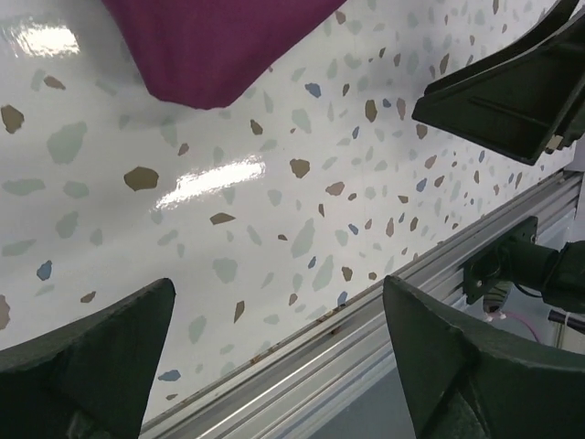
(1) How far left/right must the TCP travel to sit in line with the purple fabric at (199,50) (mm)? Return JSON. Use signs: + is right.
Solution: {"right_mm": -38}
(2) Camera-to-purple fabric at (199,50) range (mm)? Return JSON.
Solution: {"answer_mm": 167}
